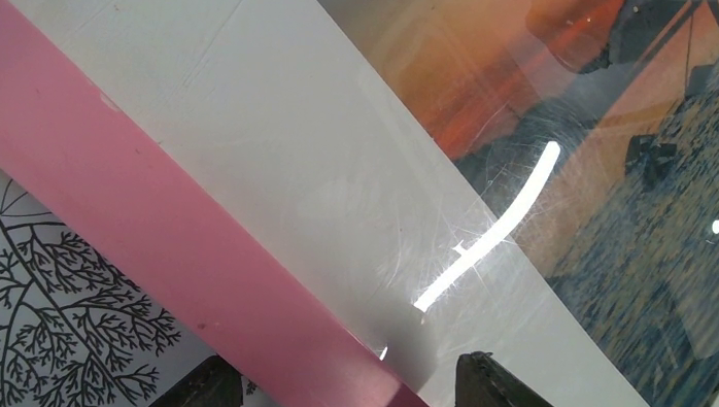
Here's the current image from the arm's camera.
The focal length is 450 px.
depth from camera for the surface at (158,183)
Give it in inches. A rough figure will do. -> Roughly 3in from the viewpoint.
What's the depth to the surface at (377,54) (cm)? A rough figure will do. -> Depth: 10cm.
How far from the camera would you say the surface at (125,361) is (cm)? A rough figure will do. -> Maybe 9cm.
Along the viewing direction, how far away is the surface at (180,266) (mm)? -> That's 81mm.
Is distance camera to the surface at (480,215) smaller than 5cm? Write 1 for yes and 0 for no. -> 0
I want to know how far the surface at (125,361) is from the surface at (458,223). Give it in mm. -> I'd say 83mm.
